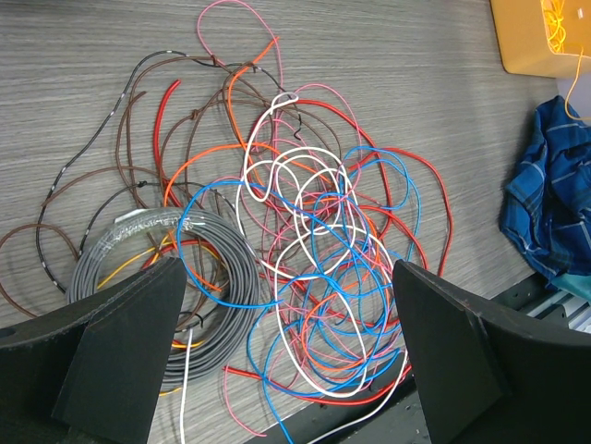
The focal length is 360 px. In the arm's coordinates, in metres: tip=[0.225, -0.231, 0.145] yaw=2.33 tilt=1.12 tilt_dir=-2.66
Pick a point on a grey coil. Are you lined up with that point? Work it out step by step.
Grey coil: pixel (233, 326)
Spot straight below the gripper: (201, 275)
Error right in the picture: about 0.022 m
Error up in the picture: about -0.035 m
Picture right, in the arm's axes = (cos(yaw), sin(yaw)) = (cos(2.33), sin(2.33)) = (-0.688, 0.725)
Picture up, in the arm's axes = (-sin(yaw), cos(yaw)) = (-0.725, -0.688)
Move = error right * picture right + error up * picture up = 0.022 * (-0.688, 0.725) + (-0.035) * (-0.725, -0.688) = (0.010, 0.040) m
Target = tip + move = (0.225, -0.231) + (0.010, 0.040) = (0.235, -0.191) m
Distance to move = sqrt(0.010^2 + 0.040^2) = 0.041 m
Lined up (within 0.02 m)? 0.041 >= 0.02, so no
